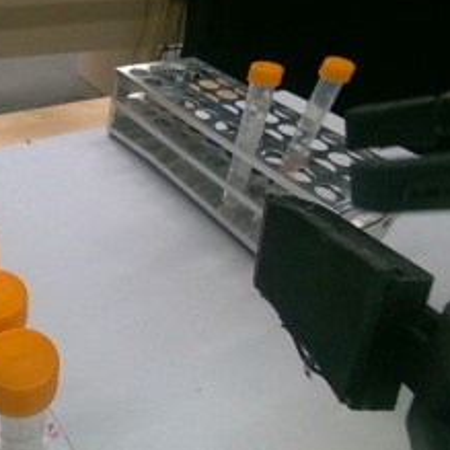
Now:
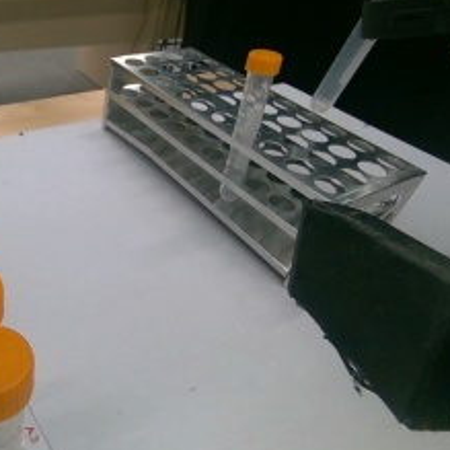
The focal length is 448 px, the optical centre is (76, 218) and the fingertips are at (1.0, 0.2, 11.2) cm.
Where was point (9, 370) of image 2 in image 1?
[37, 369]
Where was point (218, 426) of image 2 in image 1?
[223, 425]
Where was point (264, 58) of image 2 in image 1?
[265, 70]
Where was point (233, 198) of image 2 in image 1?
[235, 204]
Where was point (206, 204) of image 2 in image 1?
[210, 210]
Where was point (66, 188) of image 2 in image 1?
[74, 195]
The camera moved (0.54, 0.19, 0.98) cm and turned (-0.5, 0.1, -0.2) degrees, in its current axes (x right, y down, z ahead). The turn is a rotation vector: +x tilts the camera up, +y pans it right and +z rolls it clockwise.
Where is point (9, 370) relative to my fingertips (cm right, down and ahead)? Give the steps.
In image 1: (37, 369)
Lens distortion: small
Without the rotation = (37, 369) rotated by (0.5, -0.1, 0.2) degrees = (36, 365)
Disparity in x = 36 - 9 = 27 px
Pixels from centre = 36 - 76 = -40 px
Depth = (focal length * move right - pixels from centre * move ahead) / disparity = (448 * 0.54 - (-40) * 0.98) / 27 = (241.92 - (-39.2)) / 27 = 281.12 / 27 = 10.4 cm
Right of the camera = (x - centre x) * depth / focal length = (9 - 76) * 10.4 / 448 = -1.6 cm
Down from the camera = (y - centre y) * depth / focal length = (370 - 218) * 10.4 / 448 = 3.5 cm
Offset = (right, down, depth) - fingertips = (-1.6, 3.5, 10.4) - (1.0, 0.2, 11.2) = (-2.6, 3.3, -0.8) cm
If I closed now, would that point be between the fingertips? no
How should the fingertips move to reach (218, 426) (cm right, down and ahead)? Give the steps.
In image 1: (223, 425)
Lens distortion: small
Without the rotation = (223, 425) rotated by (0.5, -0.1, 0.2) degrees = (221, 421)
Disparity in y = 421 - 426 = -5 px, too small to triangulate
Depth ~ 22.4 cm
Right of the camera = (x - centre x) * depth / focal length = (218 - 76) * 22.4 / 448 = 7.1 cm
Down from the camera = (y - centre y) * depth / focal length = (426 - 218) * 22.4 / 448 = 10.4 cm
Offset = (right, down, depth) - fingertips = (7.1, 10.4, 22.4) - (1.0, 0.2, 11.2) = (6.1, 10.2, 11.2) cm
If I closed now, would that point be between the fingertips? no
